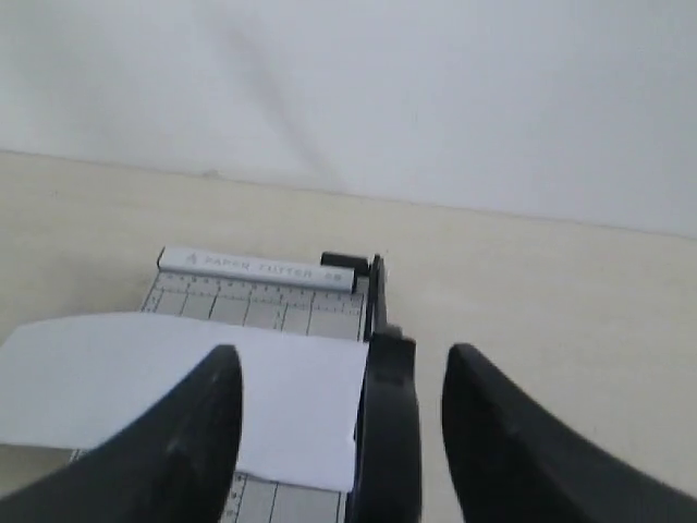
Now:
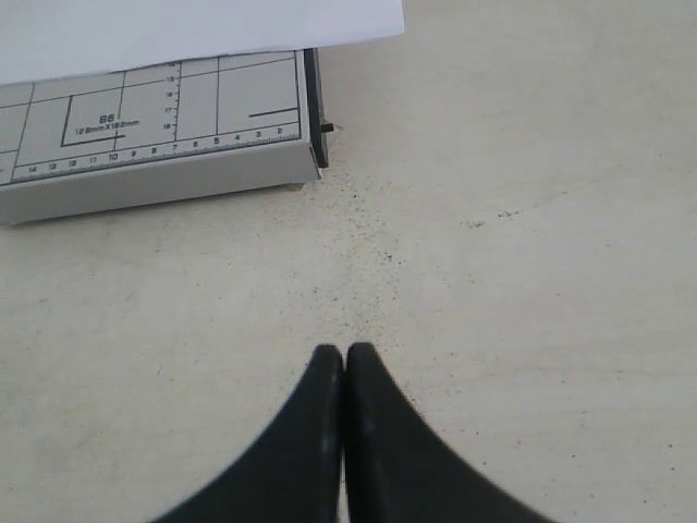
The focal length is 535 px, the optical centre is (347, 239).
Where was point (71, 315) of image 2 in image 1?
out of view
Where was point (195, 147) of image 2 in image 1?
out of view
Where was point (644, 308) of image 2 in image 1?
out of view
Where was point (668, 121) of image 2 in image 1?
out of view
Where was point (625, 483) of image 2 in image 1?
out of view
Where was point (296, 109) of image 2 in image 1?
out of view
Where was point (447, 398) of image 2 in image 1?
out of view
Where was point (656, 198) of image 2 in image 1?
out of view
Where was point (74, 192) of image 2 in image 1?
out of view
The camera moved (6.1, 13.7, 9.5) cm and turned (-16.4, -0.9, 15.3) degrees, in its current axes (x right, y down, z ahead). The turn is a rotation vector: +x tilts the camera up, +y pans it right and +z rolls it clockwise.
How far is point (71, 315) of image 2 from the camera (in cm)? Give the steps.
Same point in image 1: out of view, so can't triangulate
Depth by eye ≈ 26.7 cm
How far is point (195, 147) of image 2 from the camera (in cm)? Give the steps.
Same point in image 1: out of view, so can't triangulate
Depth by eye ≈ 25.4 cm
